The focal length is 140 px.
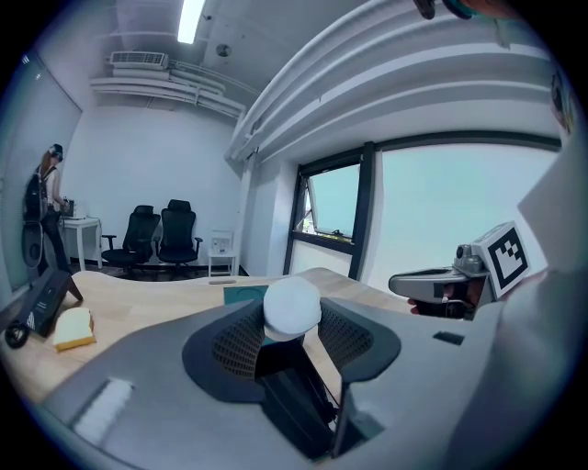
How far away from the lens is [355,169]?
122.5 centimetres

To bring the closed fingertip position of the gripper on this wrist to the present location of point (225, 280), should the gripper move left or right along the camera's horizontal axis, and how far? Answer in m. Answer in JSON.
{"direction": "left", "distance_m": 0.316}

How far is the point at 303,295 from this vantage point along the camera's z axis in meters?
0.090

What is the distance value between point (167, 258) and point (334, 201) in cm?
213.9

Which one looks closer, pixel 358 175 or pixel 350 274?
pixel 350 274

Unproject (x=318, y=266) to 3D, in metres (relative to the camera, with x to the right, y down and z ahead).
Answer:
(0.267, 0.364, 1.458)

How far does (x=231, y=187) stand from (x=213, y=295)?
2.250 m

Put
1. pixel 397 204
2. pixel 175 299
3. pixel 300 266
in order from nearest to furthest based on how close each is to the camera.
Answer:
pixel 175 299, pixel 397 204, pixel 300 266

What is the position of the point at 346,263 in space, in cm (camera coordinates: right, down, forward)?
(47.8, 27.8, 118.5)

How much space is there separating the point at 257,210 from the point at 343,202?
1.232 meters

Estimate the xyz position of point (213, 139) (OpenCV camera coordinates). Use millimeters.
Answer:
(-1365, -1595, 1917)

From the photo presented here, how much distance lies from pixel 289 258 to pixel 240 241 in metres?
0.826

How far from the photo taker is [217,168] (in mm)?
2059

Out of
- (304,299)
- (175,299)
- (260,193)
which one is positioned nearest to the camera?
(304,299)

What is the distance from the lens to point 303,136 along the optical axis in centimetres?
128.5

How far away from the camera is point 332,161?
132.2 cm

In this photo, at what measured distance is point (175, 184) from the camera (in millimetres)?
1681

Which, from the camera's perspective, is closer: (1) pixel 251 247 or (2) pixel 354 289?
(2) pixel 354 289

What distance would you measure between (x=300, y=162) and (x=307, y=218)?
2.469 feet

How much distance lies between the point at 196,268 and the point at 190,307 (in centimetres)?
217.1

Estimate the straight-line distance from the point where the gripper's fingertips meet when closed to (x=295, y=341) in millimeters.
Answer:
212

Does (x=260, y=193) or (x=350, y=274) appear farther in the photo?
(x=260, y=193)

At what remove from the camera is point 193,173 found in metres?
1.833

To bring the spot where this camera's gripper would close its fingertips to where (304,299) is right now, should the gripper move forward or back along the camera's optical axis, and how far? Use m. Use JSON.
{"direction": "back", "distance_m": 0.022}

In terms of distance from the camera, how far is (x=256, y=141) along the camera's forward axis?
152.2cm

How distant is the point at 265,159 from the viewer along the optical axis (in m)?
2.027

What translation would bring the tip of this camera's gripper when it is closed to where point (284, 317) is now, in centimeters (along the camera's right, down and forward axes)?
(-1.4, 0.2, -2.7)
